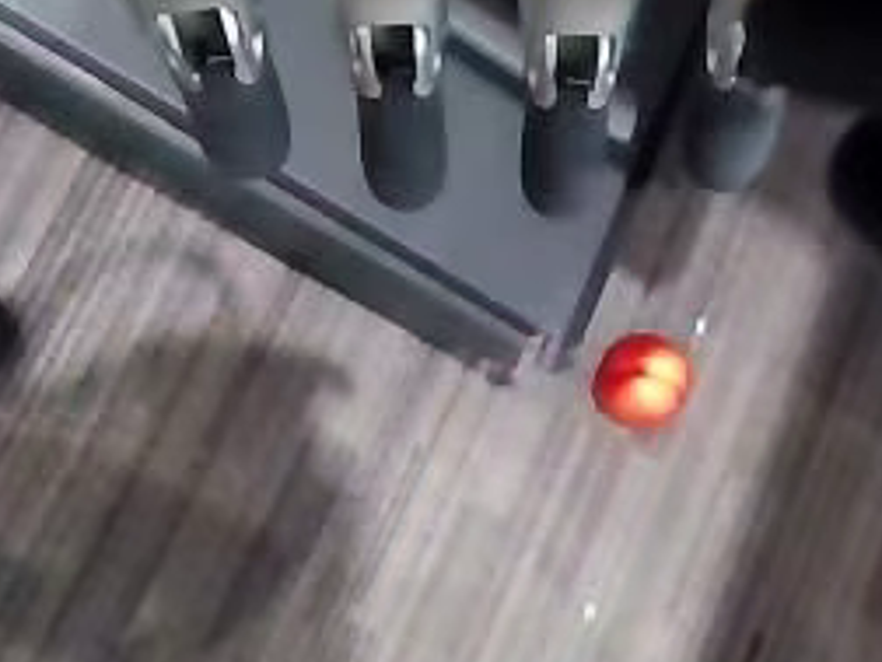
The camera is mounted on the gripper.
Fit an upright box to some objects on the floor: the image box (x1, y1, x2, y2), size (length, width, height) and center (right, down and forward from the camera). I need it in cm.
- red ball: [592, 333, 693, 431]; [5.4, 4.6, 4.6]; [12.1, 3.2, 65.9] cm

